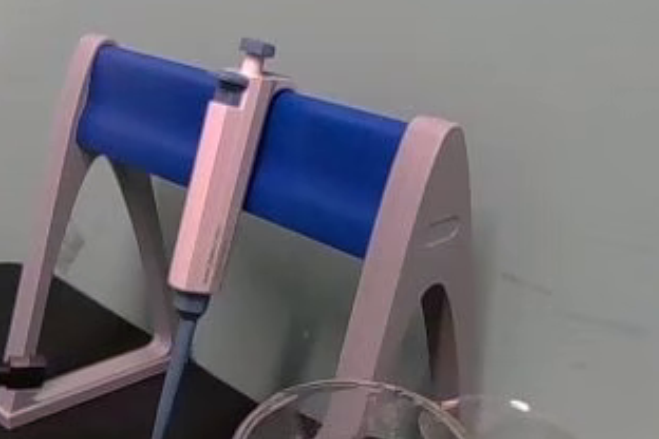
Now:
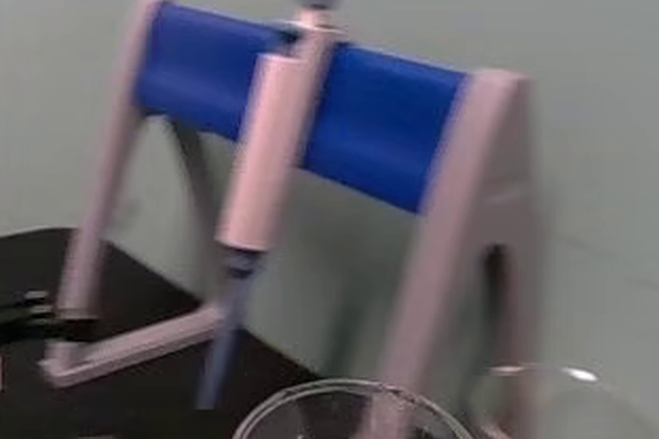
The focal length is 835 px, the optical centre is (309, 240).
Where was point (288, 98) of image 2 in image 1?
[232, 141]
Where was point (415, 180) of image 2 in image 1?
[360, 222]
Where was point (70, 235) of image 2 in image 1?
[18, 274]
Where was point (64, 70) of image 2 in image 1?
[5, 106]
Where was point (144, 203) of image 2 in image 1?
[89, 239]
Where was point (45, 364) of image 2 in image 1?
out of view
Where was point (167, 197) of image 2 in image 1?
[112, 233]
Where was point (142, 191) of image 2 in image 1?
[86, 226]
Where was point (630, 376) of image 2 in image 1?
[567, 405]
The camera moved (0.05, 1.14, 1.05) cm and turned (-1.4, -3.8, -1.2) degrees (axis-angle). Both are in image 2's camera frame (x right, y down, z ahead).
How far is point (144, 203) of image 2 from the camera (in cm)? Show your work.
In image 1: (89, 239)
Lens distortion: small
Corrected for the turn = (89, 239) rotated by (1.4, 3.8, 1.2) degrees = (147, 215)
Parallax in y = 215 - 203 = 12 px
Pixels from centre = 215 - 240 = -25 px
Depth = (focal length · move down - pixels from centre · move ahead) / parallax = (835 · 1.14 - (-25) · 1.05) / 12 = (951.9 - (-26.25)) / 12 = 978.15 / 12 = 81.5 cm
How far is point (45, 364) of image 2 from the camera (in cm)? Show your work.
In image 1: out of view, so can't triangulate
Depth ≈ 60.7 cm
